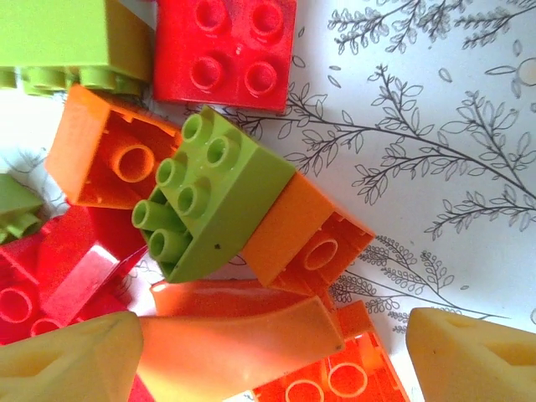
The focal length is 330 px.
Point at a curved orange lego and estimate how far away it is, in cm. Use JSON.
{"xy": [228, 337], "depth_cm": 9.5}
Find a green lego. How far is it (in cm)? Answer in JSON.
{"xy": [222, 180], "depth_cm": 9.0}
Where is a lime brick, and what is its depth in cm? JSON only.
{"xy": [19, 204], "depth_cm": 11.9}
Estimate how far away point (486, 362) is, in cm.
6.2
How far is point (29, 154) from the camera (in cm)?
12.6
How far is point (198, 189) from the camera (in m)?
0.089
